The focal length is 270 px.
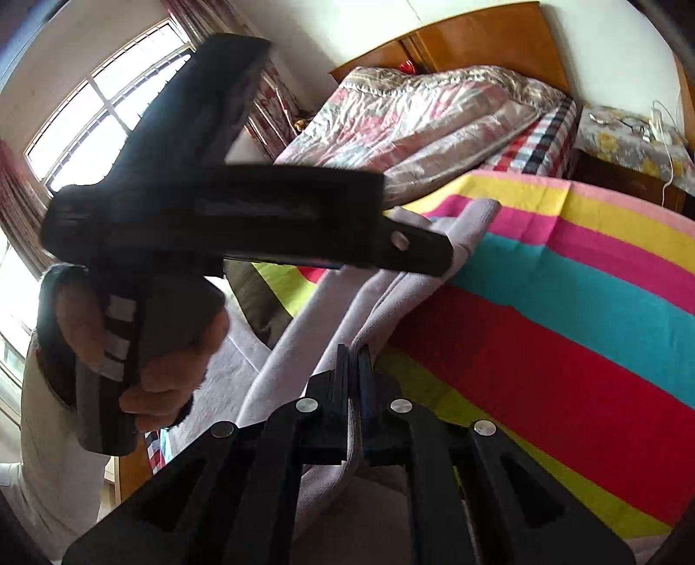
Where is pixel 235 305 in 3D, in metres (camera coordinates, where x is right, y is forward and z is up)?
(-0.143, 0.317, -0.020)

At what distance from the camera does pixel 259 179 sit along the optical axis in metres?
0.060

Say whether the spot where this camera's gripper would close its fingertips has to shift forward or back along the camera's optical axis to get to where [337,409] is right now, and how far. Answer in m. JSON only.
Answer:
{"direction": "back", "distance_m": 0.047}

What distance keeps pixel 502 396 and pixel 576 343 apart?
2.32 inches

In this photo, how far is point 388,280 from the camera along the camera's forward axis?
196 millimetres

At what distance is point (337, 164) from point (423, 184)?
529 mm

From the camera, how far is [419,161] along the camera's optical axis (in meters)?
0.659

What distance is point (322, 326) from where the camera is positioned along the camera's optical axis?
0.679 feet

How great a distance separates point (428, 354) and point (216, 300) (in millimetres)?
135

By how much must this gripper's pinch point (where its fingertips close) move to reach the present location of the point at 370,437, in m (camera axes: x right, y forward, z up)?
(0.005, -0.059, -0.007)

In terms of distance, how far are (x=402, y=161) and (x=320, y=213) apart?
0.757 meters

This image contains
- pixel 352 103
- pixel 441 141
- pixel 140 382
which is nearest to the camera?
pixel 140 382

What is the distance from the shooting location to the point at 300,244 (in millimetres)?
66

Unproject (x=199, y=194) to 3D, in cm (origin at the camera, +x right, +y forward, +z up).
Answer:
(-3.7, 5.6, 2.4)

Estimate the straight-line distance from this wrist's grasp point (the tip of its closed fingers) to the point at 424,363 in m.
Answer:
0.064

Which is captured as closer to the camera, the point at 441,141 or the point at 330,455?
the point at 330,455

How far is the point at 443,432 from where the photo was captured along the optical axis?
0.217 ft

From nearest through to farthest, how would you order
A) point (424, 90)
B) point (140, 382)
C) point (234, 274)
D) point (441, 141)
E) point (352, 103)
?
point (140, 382), point (234, 274), point (441, 141), point (424, 90), point (352, 103)

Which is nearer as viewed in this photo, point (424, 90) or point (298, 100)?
point (424, 90)

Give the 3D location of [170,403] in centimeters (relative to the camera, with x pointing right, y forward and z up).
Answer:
(-7.9, 9.2, -5.1)

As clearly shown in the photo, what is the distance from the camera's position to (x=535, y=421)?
0.109m

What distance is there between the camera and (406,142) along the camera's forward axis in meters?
0.718

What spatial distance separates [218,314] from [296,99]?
255.6 centimetres

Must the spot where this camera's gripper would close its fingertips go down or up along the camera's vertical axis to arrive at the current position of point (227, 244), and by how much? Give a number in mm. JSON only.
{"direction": "up", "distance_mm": 47}

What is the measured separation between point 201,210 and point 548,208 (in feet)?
0.849

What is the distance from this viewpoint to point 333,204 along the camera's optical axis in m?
0.065

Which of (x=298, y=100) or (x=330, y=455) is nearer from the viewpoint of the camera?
(x=330, y=455)
